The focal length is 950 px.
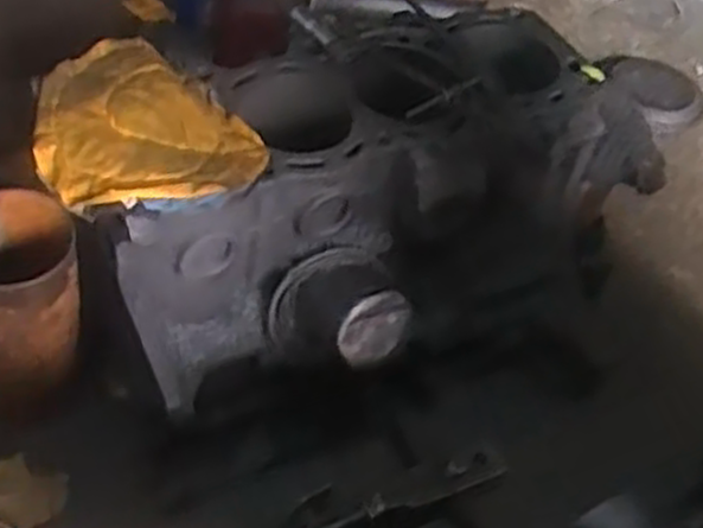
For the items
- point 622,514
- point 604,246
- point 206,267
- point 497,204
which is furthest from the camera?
point 604,246

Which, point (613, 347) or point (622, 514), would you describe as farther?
point (613, 347)

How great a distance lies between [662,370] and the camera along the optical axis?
90.1 centimetres

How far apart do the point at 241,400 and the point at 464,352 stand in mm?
217

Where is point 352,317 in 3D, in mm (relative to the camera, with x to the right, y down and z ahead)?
(-1, 36, 668)

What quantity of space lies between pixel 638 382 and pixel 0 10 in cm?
86.8

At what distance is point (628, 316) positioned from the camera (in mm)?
899

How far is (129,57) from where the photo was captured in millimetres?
675

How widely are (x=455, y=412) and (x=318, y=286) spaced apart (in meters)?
0.22

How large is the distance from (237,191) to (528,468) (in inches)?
15.99

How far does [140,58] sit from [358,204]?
0.19m

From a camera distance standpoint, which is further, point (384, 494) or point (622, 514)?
point (384, 494)

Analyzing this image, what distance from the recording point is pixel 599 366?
0.90 meters

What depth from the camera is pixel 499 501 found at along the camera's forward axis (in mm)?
871

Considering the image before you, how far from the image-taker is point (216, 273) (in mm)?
686

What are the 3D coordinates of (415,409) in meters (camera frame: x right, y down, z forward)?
(0.052, 0.125, 0.853)

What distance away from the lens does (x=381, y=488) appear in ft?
2.56

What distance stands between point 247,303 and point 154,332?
0.267 ft

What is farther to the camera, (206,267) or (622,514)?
(206,267)

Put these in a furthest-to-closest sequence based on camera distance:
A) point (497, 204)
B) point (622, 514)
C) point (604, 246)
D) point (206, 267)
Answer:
point (604, 246)
point (497, 204)
point (206, 267)
point (622, 514)

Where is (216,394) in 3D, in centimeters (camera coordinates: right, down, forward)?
(-10.7, 10.2, 74.7)

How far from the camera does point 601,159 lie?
2.889 feet

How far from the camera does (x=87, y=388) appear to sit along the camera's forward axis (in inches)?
31.57
